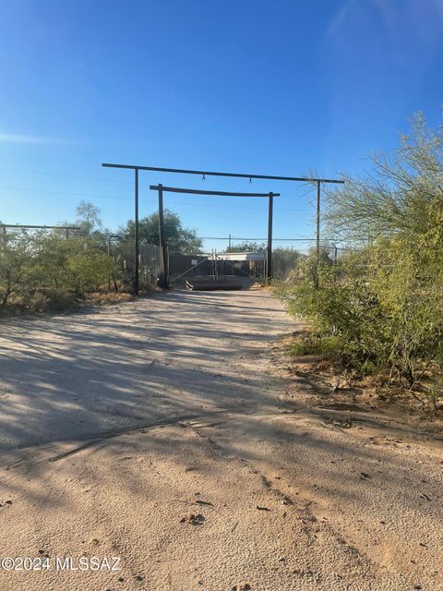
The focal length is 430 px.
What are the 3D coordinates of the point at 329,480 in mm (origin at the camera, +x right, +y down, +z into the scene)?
(741, 1276, 2932)

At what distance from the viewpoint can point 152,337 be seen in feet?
28.5

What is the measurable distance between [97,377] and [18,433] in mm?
1901

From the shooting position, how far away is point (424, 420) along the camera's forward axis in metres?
4.14

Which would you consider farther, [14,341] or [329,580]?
[14,341]

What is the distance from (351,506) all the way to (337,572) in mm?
593

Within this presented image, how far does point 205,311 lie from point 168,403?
845 centimetres

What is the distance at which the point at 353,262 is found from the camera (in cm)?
573

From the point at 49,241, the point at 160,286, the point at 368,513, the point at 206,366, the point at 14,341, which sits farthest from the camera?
the point at 160,286

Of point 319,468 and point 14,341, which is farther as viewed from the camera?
point 14,341

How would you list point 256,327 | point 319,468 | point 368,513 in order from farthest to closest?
point 256,327, point 319,468, point 368,513

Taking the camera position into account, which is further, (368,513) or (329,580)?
(368,513)

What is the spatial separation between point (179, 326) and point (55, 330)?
2786 mm

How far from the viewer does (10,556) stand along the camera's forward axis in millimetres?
2252

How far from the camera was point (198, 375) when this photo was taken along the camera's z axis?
5871 millimetres

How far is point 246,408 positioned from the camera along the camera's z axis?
455 cm

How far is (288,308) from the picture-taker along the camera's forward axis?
20.9 ft

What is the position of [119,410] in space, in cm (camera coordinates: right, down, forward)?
(-109, 122, 453)

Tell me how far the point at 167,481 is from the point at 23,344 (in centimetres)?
591

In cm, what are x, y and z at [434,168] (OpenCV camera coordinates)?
(237, -141, 473)

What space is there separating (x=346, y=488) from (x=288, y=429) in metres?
1.03

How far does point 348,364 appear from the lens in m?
5.98

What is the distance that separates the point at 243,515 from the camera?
2.54 m
